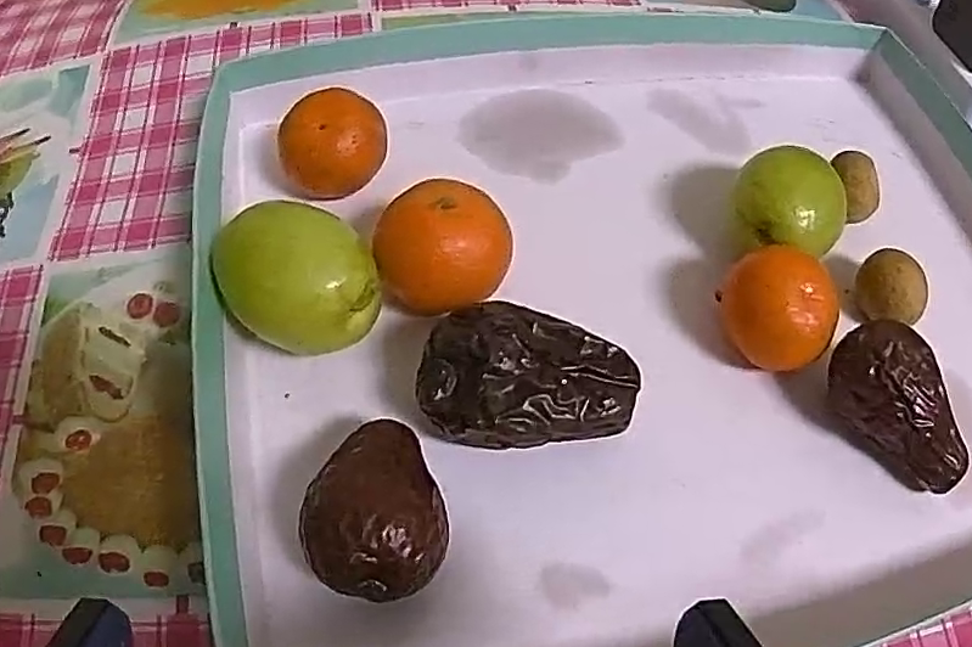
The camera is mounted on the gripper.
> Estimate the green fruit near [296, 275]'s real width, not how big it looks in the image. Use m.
0.043 m
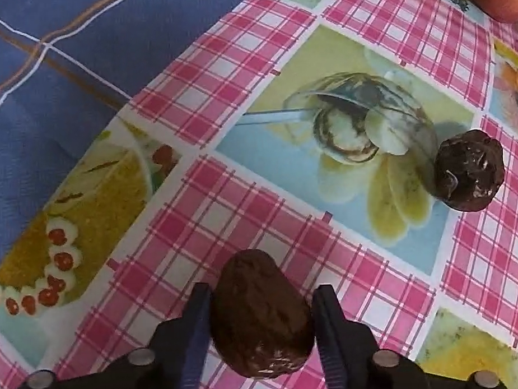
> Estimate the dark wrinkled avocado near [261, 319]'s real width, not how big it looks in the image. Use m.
0.034 m
